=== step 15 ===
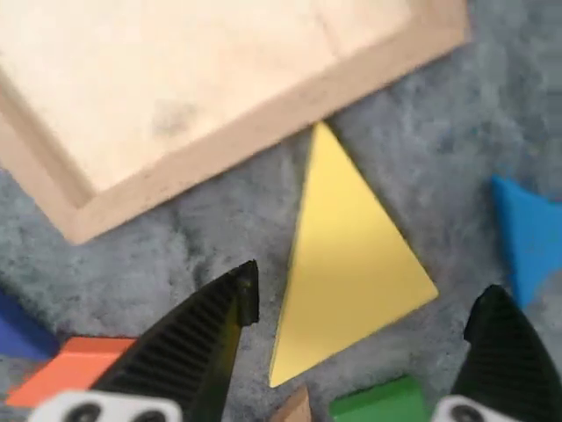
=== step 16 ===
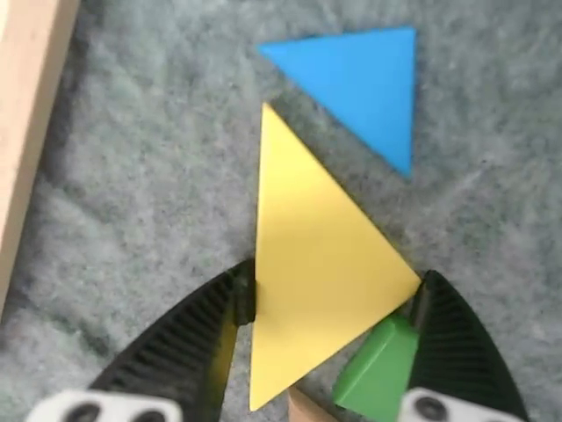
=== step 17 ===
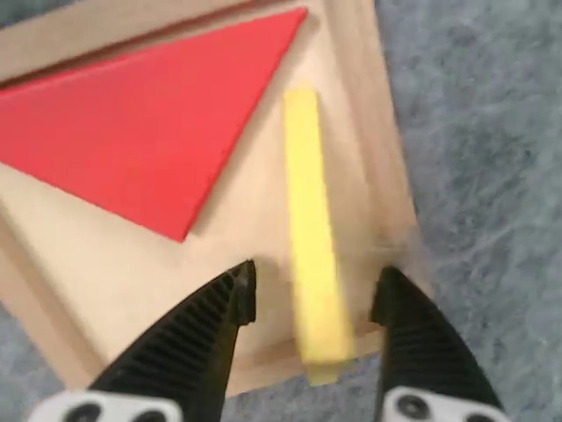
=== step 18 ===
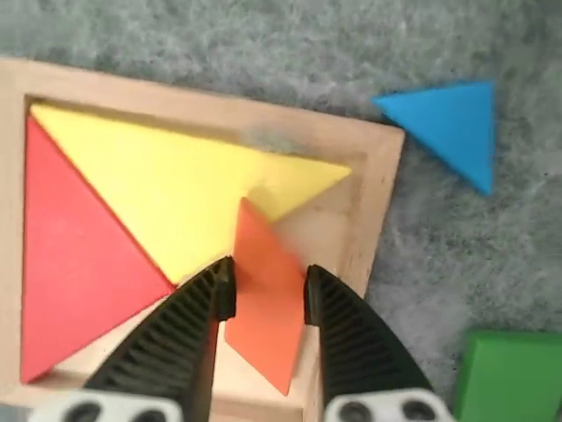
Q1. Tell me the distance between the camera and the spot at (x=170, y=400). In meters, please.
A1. approx. 0.108 m

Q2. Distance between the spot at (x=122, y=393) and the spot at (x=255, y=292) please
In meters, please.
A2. approx. 0.180 m

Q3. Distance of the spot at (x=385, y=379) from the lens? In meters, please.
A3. approx. 0.111 m

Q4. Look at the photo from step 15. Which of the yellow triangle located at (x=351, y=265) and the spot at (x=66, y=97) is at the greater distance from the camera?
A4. the yellow triangle located at (x=351, y=265)

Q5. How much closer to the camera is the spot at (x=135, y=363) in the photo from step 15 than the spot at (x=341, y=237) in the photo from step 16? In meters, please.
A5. 0.110 m

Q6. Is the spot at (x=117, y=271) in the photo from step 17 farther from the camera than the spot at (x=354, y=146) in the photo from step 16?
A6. yes

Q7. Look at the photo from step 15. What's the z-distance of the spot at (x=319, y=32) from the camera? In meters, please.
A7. approx. 0.218 m

